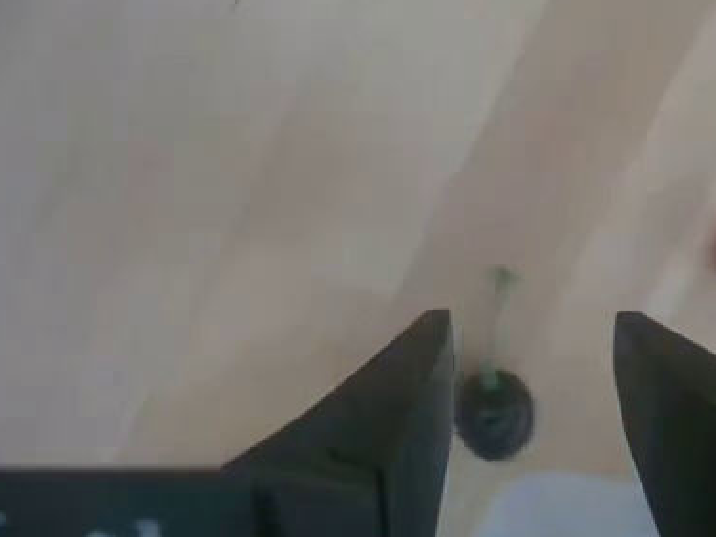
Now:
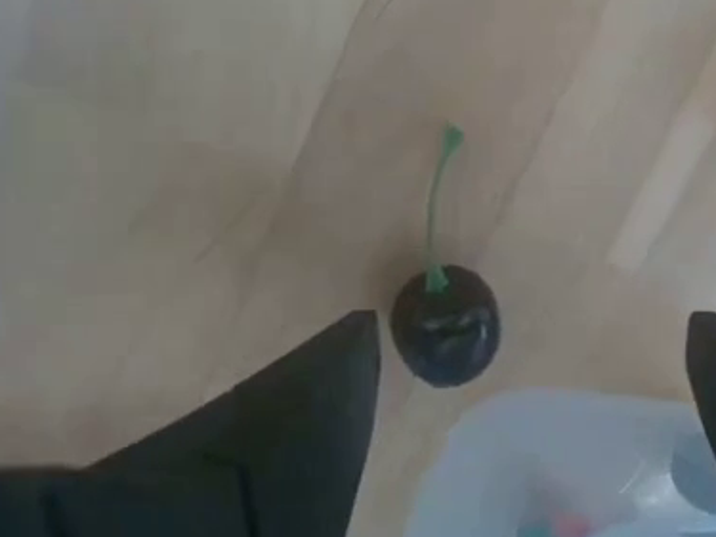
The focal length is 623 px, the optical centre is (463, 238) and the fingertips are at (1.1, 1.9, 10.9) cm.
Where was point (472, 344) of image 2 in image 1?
[514, 430]
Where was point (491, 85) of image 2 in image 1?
[532, 240]
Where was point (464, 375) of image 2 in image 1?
[508, 452]
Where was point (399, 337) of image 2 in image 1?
[462, 420]
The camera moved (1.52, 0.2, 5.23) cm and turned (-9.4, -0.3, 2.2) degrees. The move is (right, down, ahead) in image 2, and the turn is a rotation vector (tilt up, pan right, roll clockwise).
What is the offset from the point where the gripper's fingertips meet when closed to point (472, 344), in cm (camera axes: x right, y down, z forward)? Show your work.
In image 1: (514, 430)
Lens distortion: small
Corrected for the turn = (514, 430) rotated by (9.4, 0.3, -2.2) degrees = (521, 321)
Disparity in x = 521 − 472 = 49 px
Pixels from centre = 521 − 463 = 58 px
Depth = (focal length × move right − pixels from centre × move ahead) ÷ disparity = (623 × 1.52 − 58 × 5.23) ÷ 49 = (946.96 − 303.34) ÷ 49 = 643.62 ÷ 49 = 13.1 cm
Right of the camera = (x − centre x) × depth ÷ focal length = (472 − 463) × 13.1 ÷ 623 = 0.2 cm
Down from the camera = (y − centre y) × depth ÷ focal length = (344 − 238) × 13.1 ÷ 623 = 2.2 cm
From the fingertips = (right, down, depth) − fingertips = (0.2, 2.2, 13.1) − (1.1, 1.9, 10.9) = (-0.9, 0.3, 2.2) cm
Between the fingers? no
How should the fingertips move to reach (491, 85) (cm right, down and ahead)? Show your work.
In image 1: (532, 240)
Lens distortion: small
Corrected for the turn = (532, 240) rotated by (9.4, 0.3, -2.2) degrees = (534, 134)
Disparity in y = 134 − 85 = 49 px
Pixels from centre = 134 − 238 = -104 px
Depth = (focal length × move down − pixels from centre × move ahead) ÷ disparity = (623 × 0.2 − (-104) × 5.23) ÷ 49 = (124.6 − (-543.92)) ÷ 49 = 668.52 ÷ 49 = 13.6 cm
Right of the camera = (x − centre x) × depth ÷ focal length = (491 − 463) × 13.6 ÷ 623 = 0.6 cm
Down from the camera = (y − centre y) × depth ÷ focal length = (85 − 238) × 13.6 ÷ 623 = -3.3 cm
From the fingertips = (right, down, depth) − fingertips = (0.6, -3.3, 13.6) − (1.1, 1.9, 10.9) = (-0.5, -5.2, 2.7) cm
Between the fingers? no
